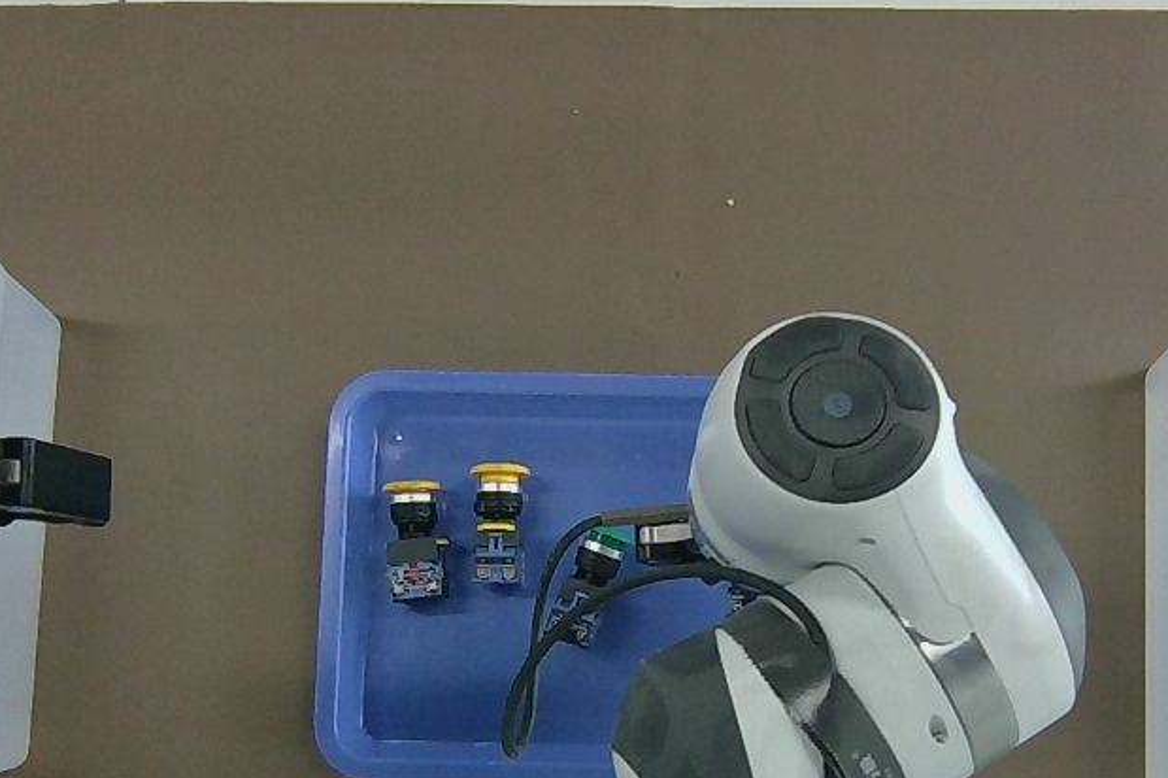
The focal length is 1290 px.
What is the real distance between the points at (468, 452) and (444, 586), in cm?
9.3
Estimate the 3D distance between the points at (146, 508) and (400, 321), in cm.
20.9
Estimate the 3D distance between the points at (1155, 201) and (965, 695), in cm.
56.9
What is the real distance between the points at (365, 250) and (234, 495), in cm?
18.8
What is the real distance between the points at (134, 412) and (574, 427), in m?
0.295
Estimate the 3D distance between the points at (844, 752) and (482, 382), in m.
0.481
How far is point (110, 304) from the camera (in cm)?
87.6
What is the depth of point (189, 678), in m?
0.848
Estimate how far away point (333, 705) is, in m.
0.822
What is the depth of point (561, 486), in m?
0.861
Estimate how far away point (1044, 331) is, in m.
0.876
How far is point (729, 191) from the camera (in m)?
0.883
